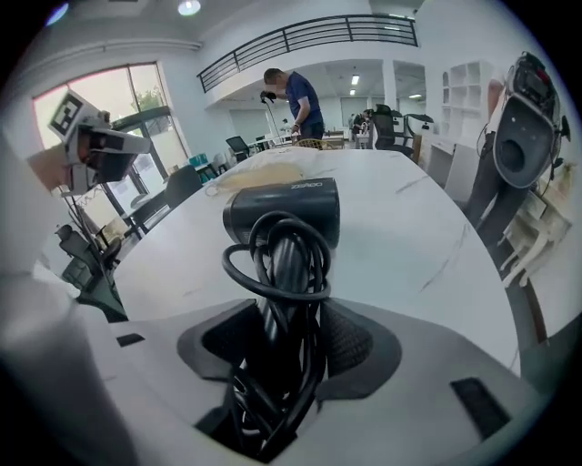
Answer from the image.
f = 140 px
Is it the case that point (203,286) is closer to the camera than point (209,192)? Write 1 for yes and 0 for no.
Answer:
1
From the camera, how far is point (208,152)? [millimetres] Leave out the unit.
Answer:
4084
Please report the distance between the lens and point (317,175). [millimetres] Leave out the unit.
Answer:
319
farther from camera: point (268,217) or point (197,219)?
Answer:
point (197,219)
I need the actual distance from point (204,150) to point (203,286), not the on-screen one. [millimetres] Leave out the unit.
Answer:
5472
